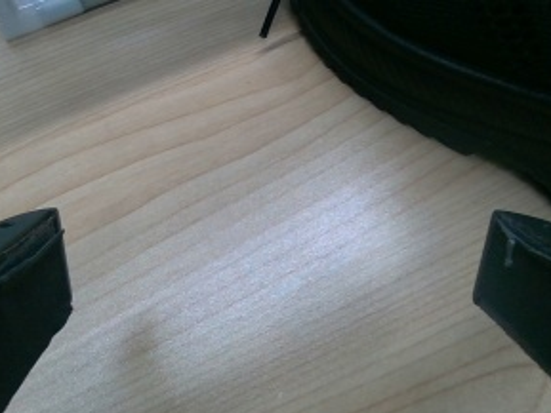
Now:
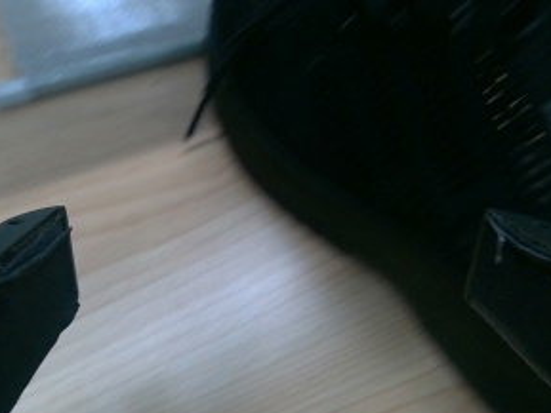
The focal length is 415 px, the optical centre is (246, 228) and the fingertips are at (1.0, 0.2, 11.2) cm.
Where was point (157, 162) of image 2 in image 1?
[231, 66]
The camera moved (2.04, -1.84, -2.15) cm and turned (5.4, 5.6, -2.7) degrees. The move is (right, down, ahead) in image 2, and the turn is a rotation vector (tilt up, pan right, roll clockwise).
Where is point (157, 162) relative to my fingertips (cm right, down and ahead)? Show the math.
Match in image 1: (231, 66)
Lens distortion: small
Corrected for the turn = (231, 66) rotated by (-5.4, -5.6, 2.7) degrees = (198, 107)
Disparity in y = 107 - 162 = -55 px
Pixels from centre = 107 - 228 = -121 px
Depth = (focal length * move down - pixels from centre * move ahead) / disparity = (415 * (-1.84) - (-121) * (-2.15)) / (-55) = (-763.6 - 260.15) / (-55) = -1023.75 / (-55) = 18.6 cm
Right of the camera = (x - centre x) * depth / focal length = (157 - 246) * 18.6 / 415 = -4.0 cm
Down from the camera = (y - centre y) * depth / focal length = (162 - 228) * 18.6 / 415 = -3.0 cm
Offset = (right, down, depth) - fingertips = (-4.0, -3.0, 18.6) - (1.0, 0.2, 11.2) = (-5.0, -3.2, 7.4) cm
Would the fingertips close on that exact spot? no
